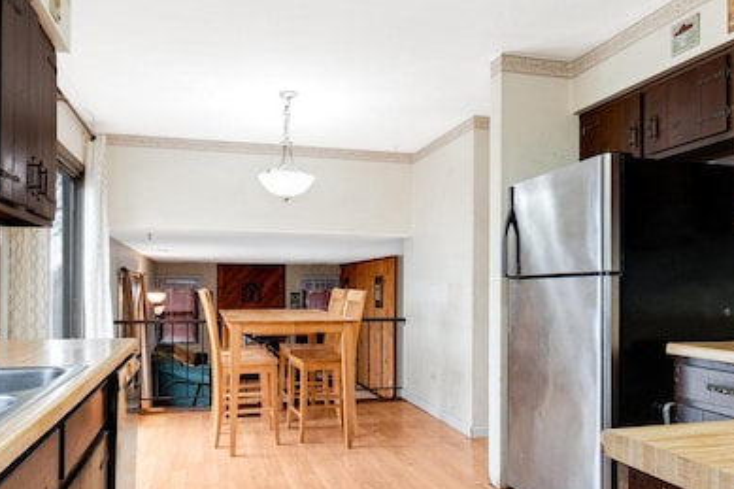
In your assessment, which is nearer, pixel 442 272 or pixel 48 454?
pixel 48 454

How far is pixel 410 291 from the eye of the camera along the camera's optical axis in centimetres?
526

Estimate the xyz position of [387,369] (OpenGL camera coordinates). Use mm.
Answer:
(196, -1246, -5504)

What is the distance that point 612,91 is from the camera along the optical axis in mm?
3017

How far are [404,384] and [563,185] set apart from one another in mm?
3163

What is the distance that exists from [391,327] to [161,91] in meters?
3.05

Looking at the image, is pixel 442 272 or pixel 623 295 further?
pixel 442 272

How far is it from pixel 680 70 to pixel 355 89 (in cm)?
181

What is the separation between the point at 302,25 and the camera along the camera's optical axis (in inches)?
111

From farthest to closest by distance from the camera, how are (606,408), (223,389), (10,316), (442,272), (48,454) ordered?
(442,272) → (223,389) → (10,316) → (606,408) → (48,454)

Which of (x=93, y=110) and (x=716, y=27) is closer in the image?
(x=716, y=27)

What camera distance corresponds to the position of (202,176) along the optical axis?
15.3 ft

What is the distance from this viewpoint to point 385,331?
5.64 m

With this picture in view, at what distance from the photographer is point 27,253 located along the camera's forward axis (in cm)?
286

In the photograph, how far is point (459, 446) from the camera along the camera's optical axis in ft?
12.3

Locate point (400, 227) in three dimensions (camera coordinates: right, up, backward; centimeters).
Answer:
(30, 14, -516)

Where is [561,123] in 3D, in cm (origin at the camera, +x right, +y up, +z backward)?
(108, 67, -326)

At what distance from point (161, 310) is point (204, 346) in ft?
2.87

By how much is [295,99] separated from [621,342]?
254cm

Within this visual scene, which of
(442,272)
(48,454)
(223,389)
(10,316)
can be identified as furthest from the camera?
(442,272)

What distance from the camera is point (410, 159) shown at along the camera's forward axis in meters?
5.23

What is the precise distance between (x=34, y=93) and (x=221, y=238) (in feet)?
10.7

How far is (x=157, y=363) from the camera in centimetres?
535
